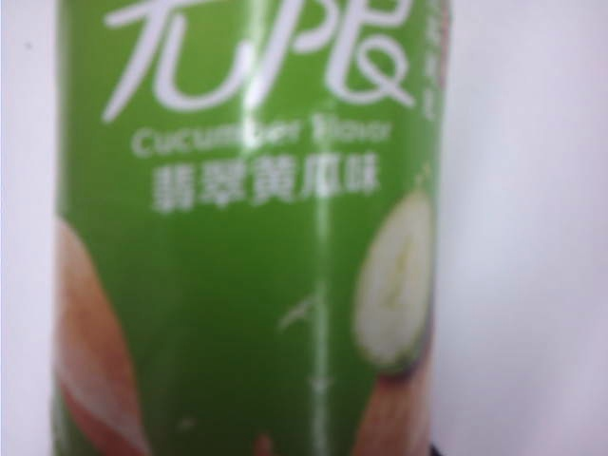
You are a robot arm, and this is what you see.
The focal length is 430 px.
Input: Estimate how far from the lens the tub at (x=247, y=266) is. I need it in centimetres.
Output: 5.2 cm.
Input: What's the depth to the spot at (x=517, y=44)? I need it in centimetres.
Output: 11.0 cm.
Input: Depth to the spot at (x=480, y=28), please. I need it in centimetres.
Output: 11.1 cm.
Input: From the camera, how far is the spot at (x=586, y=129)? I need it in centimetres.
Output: 10.9 cm.
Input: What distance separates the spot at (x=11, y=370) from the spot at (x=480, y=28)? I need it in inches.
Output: 6.7 in.
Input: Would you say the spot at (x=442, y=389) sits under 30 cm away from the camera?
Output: Yes.
